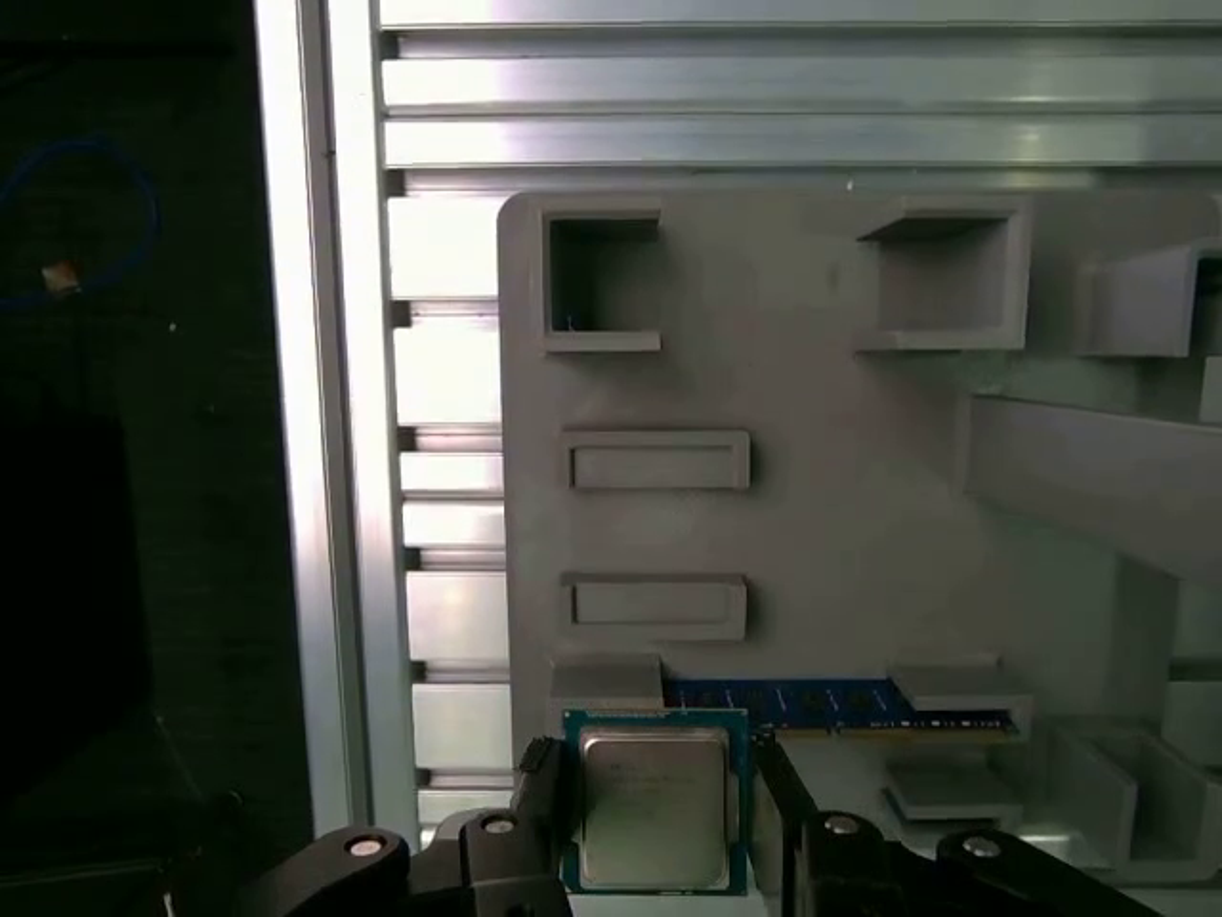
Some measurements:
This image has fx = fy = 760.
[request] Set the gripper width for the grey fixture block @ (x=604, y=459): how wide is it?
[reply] That'd be about 0.017 m.
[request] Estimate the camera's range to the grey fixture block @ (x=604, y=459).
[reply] 0.228 m from the camera.
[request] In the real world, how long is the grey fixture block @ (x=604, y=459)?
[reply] I make the grey fixture block @ (x=604, y=459) about 0.056 m.
